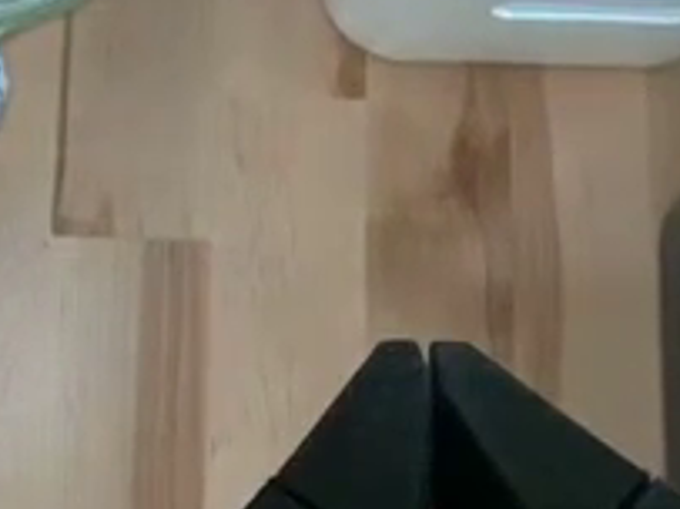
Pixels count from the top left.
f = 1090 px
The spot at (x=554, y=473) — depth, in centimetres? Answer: roughly 7.6 cm
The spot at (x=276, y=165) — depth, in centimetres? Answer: roughly 31.3 cm
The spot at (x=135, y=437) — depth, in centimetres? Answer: roughly 29.4 cm
